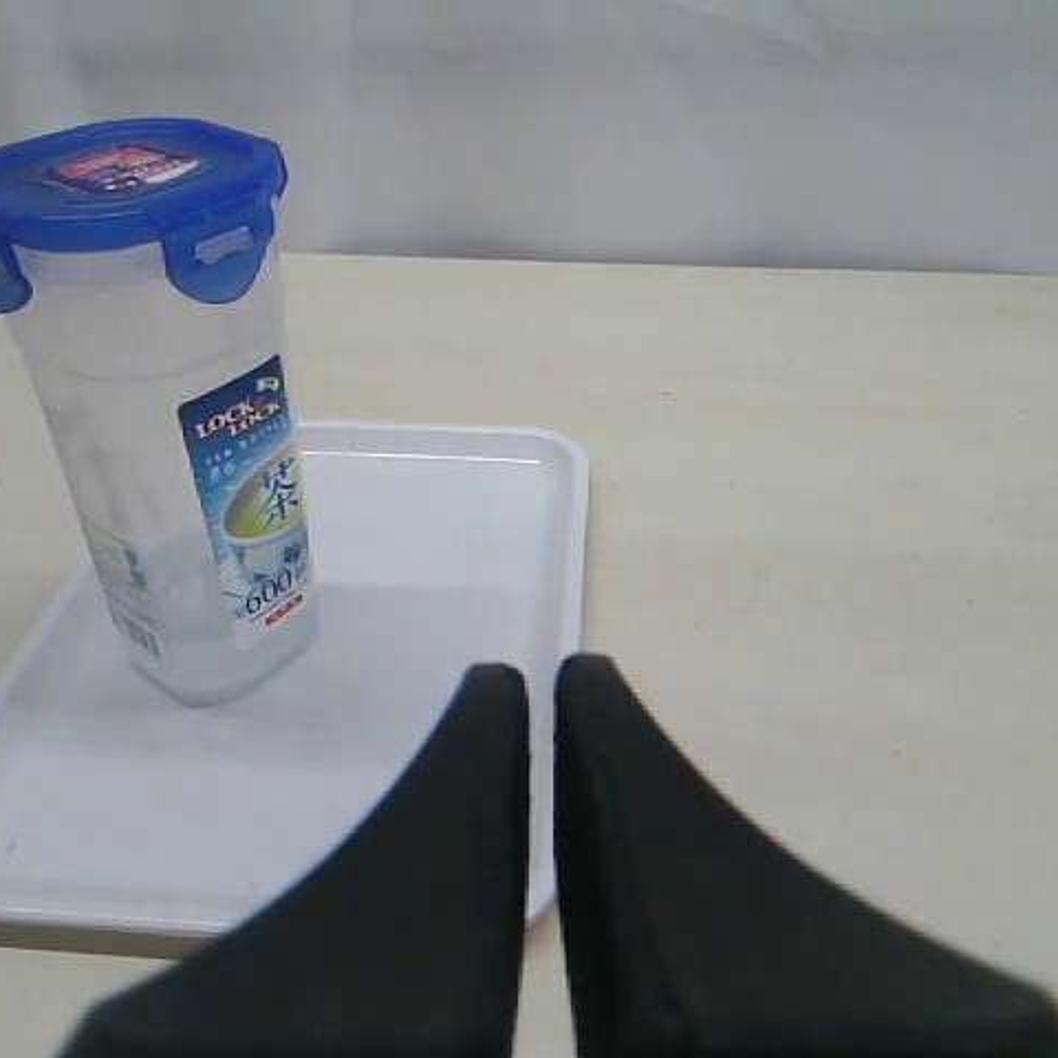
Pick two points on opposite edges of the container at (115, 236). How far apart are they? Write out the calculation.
True size ≈ 18.5 cm
Edge pixels: (108, 121), (146, 673)
Apparent size = sqrt((146 - 108)^2 + (673 - 121)^2) = 553 px
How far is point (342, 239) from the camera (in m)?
0.740
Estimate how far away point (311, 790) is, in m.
0.352
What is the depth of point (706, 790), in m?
0.086
